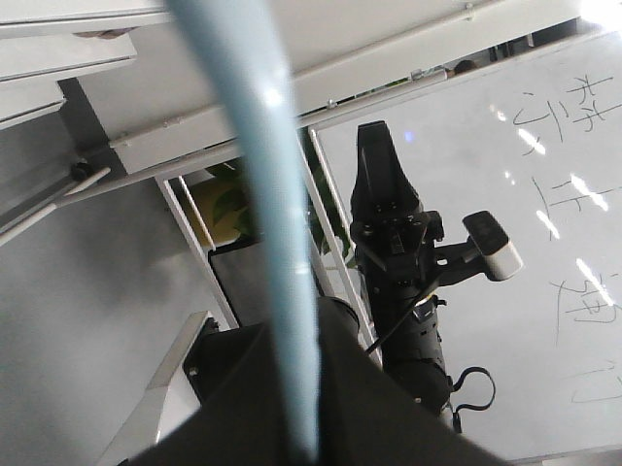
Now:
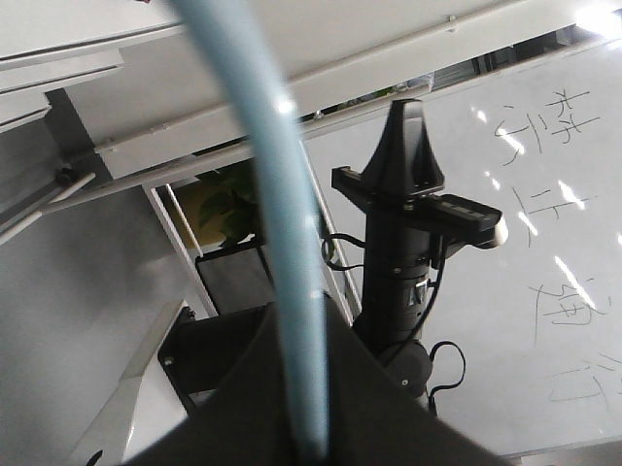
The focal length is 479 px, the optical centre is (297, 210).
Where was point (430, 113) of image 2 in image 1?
[445, 102]
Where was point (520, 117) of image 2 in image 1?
[540, 105]
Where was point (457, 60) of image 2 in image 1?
[474, 49]
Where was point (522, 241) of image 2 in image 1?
[543, 234]
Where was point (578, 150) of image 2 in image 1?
[602, 139]
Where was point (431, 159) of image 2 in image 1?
moved
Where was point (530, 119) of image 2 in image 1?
[550, 107]
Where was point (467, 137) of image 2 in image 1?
[485, 126]
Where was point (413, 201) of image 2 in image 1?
moved
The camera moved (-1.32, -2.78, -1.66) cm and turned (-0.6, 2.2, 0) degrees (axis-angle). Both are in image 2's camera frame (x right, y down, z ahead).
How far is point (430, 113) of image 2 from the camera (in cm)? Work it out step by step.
In image 1: (445, 102)
Lens distortion: small
With the camera's turn undone = (445, 102) rotated by (0.6, -2.2, 0) degrees = (425, 98)
Shift in y = 98 - 113 = -15 px
Pixels from centre = 98 - 210 = -112 px
Depth = (focal length × move down - pixels from centre × move ahead) / shift = (479 × (-2.78) - (-112) × (-1.66)) / (-15) = (-1331.62 - 185.92) / (-15) = -1517.54 / (-15) = 101.2 cm
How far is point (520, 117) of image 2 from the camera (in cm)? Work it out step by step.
In image 1: (540, 105)
Lens distortion: small
With the camera's turn undone = (540, 105) rotated by (0.6, -2.2, 0) degrees = (518, 102)
Shift in y = 102 - 117 = -15 px
Pixels from centre = 102 - 210 = -108 px
Depth = (focal length × move down - pixels from centre × move ahead) / shift = (479 × (-2.78) - (-108) × (-1.66)) / (-15) = (-1331.62 - 179.28) / (-15) = -1510.9 / (-15) = 100.7 cm
